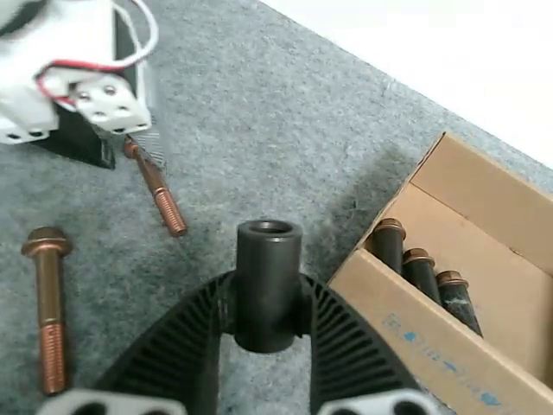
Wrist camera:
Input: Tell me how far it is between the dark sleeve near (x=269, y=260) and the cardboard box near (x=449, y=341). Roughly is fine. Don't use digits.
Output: ten centimetres
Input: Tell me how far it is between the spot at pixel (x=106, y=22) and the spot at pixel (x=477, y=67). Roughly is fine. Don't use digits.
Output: thirty-four centimetres
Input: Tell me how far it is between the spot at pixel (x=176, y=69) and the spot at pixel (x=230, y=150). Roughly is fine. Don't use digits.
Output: nine centimetres
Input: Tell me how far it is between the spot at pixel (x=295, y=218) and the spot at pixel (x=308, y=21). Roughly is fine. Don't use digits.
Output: twenty-six centimetres
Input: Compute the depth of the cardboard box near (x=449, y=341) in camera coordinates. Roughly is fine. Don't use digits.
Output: seventeen centimetres
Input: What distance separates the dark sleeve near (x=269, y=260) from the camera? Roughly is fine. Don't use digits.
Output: eleven centimetres
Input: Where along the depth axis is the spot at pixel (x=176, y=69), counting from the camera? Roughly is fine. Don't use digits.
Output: thirty centimetres
